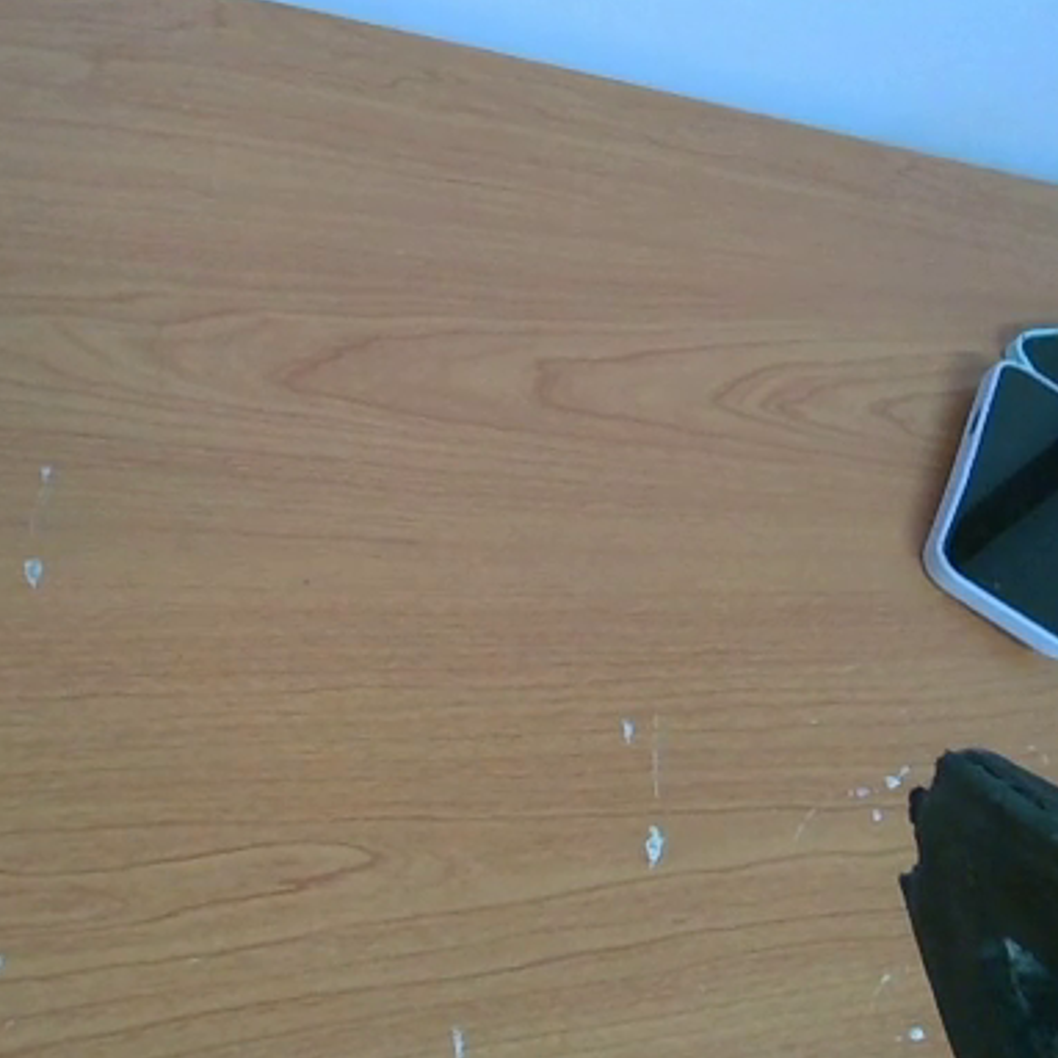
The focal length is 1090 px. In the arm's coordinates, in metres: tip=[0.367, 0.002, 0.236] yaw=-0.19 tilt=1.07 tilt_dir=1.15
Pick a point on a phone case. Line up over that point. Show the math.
Phone case: pixel (940, 573)
Going straight down, the gripper lands at: (60, 1030)
Gap right in the image ≈ 0.339 m
Gap up in the image ≈ 0.181 m
Image right, in the arm's axes = (cos(yaw), sin(yaw)) = (cos(-0.19), sin(-0.19)) = (0.982, -0.189)
Image up, in the arm's axes = (-sin(yaw), cos(yaw)) = (0.189, 0.982)
Move = gap right * image right + gap up * image up = 0.339 * (0.982, -0.189) + 0.181 * (0.189, 0.982) = (0.367, 0.114) m
Target = tip + move = (0.367, 0.002) + (0.367, 0.114) = (0.734, 0.116) m
Distance to move = sqrt(0.367^2 + 0.114^2) = 0.384 m
Already lined up (within 0.02 m)? 0.384 >= 0.02, so no
